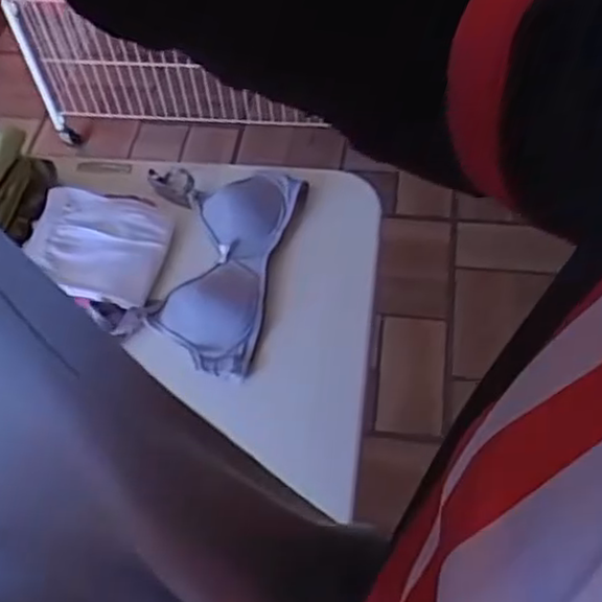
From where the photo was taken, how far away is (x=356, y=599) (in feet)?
1.786

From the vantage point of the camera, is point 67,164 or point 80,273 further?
point 67,164

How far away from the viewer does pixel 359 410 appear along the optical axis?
2.883ft

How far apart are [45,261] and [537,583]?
27.89 inches

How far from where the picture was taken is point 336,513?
0.893m

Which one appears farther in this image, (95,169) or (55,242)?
(95,169)

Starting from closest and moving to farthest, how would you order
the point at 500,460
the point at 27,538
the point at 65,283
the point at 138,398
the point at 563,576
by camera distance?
the point at 563,576 → the point at 500,460 → the point at 27,538 → the point at 138,398 → the point at 65,283

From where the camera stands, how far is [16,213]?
880mm

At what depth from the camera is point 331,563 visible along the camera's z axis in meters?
0.541

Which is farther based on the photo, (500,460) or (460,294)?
(460,294)

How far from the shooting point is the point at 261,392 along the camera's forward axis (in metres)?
0.856

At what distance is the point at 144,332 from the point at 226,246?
141 mm

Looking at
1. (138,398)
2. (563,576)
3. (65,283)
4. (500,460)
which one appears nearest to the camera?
(563,576)

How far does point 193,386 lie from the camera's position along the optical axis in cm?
83.6

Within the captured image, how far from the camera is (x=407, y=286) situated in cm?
164.1

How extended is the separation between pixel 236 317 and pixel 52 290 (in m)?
0.462

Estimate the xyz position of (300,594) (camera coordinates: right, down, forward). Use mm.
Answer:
(0, 212, 524)

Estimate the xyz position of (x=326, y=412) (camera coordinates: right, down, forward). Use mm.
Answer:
(31, 134, 877)

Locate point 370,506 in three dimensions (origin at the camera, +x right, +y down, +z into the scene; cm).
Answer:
(13.4, 39.6, 140.6)

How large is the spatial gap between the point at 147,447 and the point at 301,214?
1.701 feet

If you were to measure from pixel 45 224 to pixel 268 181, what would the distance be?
27.6cm

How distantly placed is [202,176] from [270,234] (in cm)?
15.7

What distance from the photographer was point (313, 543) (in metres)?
0.536
